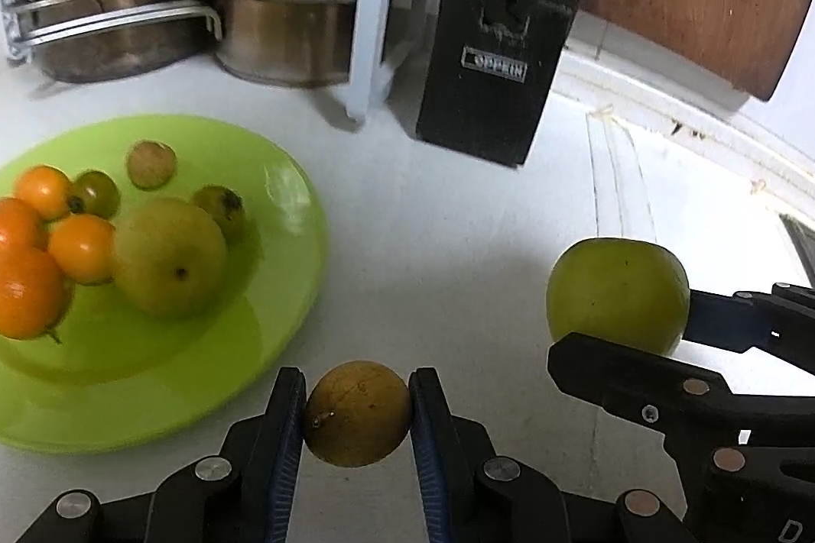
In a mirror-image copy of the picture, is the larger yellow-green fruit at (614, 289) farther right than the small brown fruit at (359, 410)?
no
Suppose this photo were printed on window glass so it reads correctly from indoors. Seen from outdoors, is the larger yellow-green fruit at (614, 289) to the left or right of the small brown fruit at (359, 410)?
left
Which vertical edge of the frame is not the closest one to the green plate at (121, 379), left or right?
right
